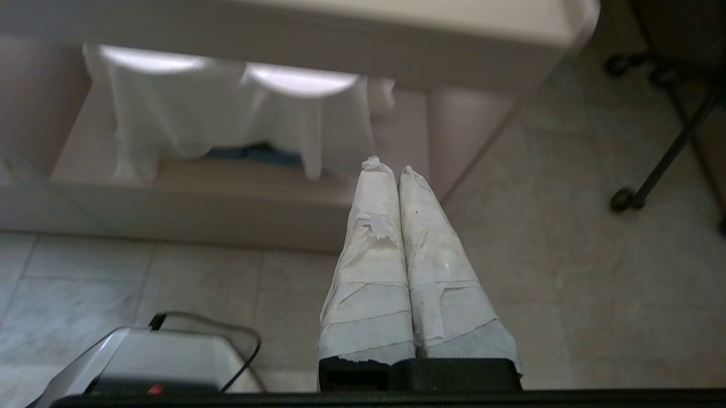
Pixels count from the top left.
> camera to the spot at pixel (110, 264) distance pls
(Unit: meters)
That's 1.07 m.
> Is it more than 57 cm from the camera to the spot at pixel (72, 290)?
Yes
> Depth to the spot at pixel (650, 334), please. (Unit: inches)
It's roughly 49 in from the lens.
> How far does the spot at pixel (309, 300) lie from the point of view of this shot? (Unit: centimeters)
The spot at pixel (309, 300) sits about 112 cm away.
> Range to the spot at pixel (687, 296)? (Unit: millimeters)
Around 1329 mm.
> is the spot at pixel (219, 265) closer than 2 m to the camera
Yes
